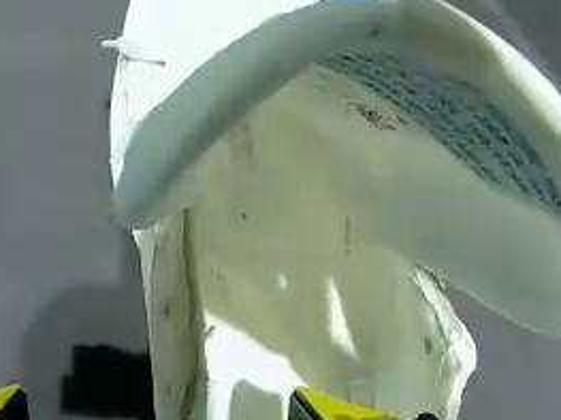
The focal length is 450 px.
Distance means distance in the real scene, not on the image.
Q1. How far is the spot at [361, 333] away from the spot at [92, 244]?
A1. 0.117 m

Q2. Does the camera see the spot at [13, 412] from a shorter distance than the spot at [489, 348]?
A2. yes

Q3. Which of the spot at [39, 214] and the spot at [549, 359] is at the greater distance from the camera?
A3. the spot at [549, 359]

